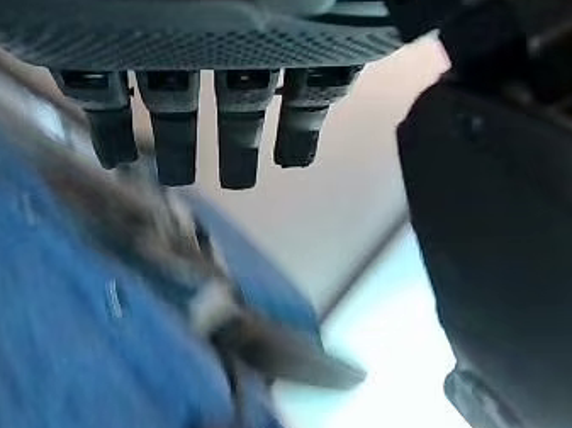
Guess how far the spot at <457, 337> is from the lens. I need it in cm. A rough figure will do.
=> 8 centimeters
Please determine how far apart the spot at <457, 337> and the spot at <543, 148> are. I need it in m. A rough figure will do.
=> 0.03 meters
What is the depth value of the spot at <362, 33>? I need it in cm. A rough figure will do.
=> 7 centimeters
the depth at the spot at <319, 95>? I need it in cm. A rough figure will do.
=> 13 centimeters
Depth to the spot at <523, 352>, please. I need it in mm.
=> 65 millimeters
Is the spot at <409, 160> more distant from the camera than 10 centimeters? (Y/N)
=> N
